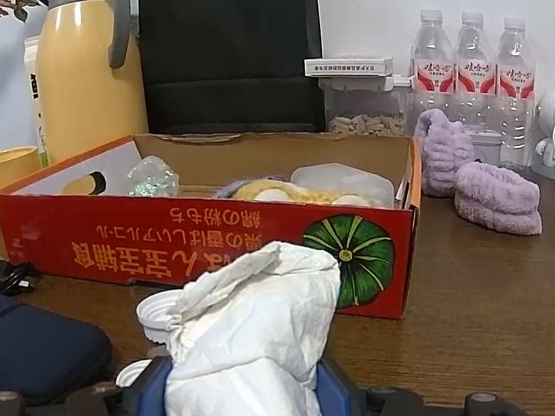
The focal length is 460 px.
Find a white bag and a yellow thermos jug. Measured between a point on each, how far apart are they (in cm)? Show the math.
White bag: at (252, 325), depth ≈ 12.1 cm
Yellow thermos jug: at (89, 67), depth ≈ 47.6 cm
Difference in the image plane ≈ 30.3 cm
Depth difference = 47.6 − 12.1 = 35.5 cm
Straight-line distance = √(difference in the image plane² + depth difference²) = √(30.3² + 35.5²) = 46.7 cm
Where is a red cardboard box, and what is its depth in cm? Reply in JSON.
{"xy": [68, 219], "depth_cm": 31.4}
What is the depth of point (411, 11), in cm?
56.5
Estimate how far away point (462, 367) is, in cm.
21.7
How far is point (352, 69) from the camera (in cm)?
48.7
